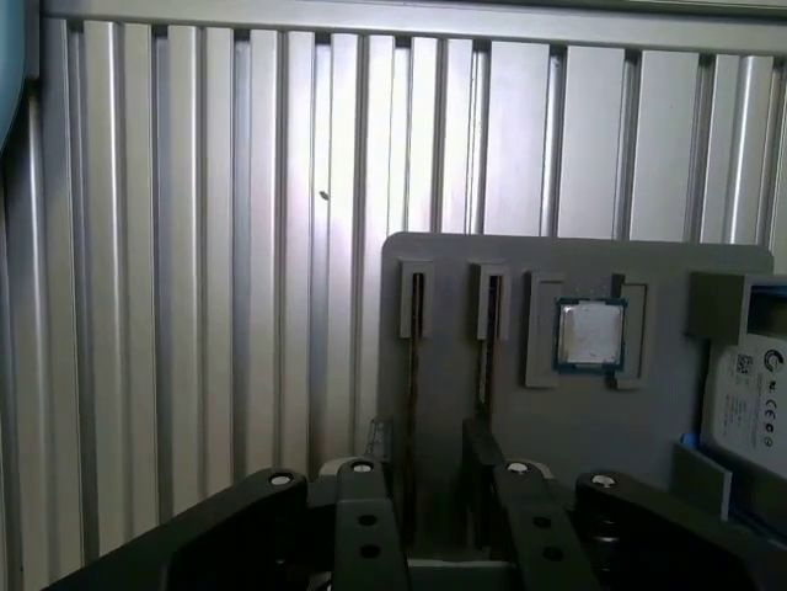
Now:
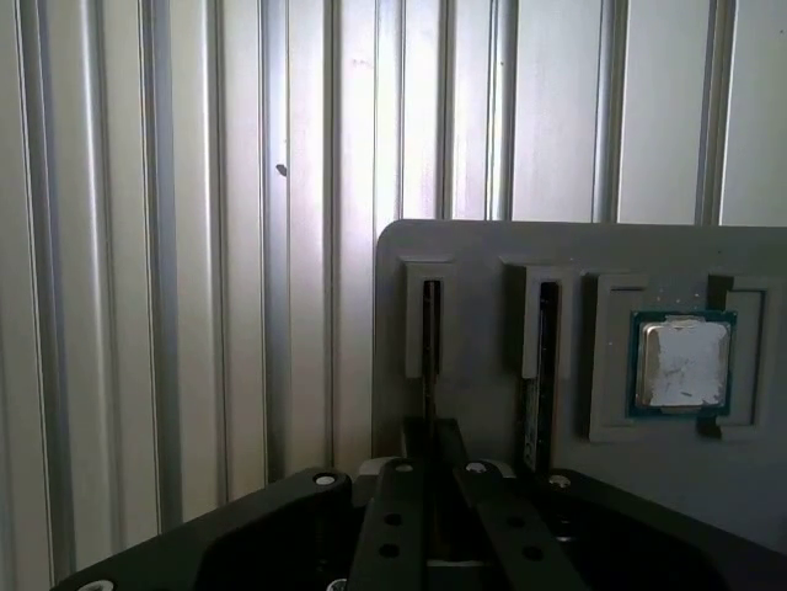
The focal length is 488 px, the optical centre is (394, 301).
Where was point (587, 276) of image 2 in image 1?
[526, 273]
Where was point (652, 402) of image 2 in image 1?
[568, 359]
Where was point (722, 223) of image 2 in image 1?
[627, 239]
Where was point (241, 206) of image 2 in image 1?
[296, 218]
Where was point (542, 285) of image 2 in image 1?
[491, 277]
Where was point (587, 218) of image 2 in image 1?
[533, 233]
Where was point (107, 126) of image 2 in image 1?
[208, 161]
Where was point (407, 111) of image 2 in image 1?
[410, 156]
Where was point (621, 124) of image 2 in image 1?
[558, 169]
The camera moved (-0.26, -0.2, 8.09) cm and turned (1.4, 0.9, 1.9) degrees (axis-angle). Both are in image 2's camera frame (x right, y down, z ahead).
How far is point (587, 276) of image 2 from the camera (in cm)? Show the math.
Match in image 1: (526, 273)
Lens distortion: small
Corrected for the turn = (526, 273) rotated by (-1.4, -0.9, -1.9) degrees = (517, 281)
Parallax in x = 517 - 587 = -70 px
Pixels from centre = 517 - 394 = 123 px
Depth = (focal length * move right - pixels from centre * move ahead) / parallax = (488 * (-0.26) - 123 * 8.09) / (-70) = (-126.88 - 995.07) / (-70) = -1121.95 / (-70) = 16.0 cm
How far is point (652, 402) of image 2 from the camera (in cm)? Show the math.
Match in image 1: (568, 359)
Lens distortion: small
Corrected for the turn = (568, 359) rotated by (-1.4, -0.9, -1.9) degrees = (562, 365)
Parallax in x = 562 - 652 = -90 px
Pixels from centre = 562 - 394 = 168 px
Depth = (focal length * move right - pixels from centre * move ahead) / parallax = (488 * (-0.26) - 168 * 8.09) / (-90) = (-126.88 - 1359.12) / (-90) = -1486 / (-90) = 16.5 cm
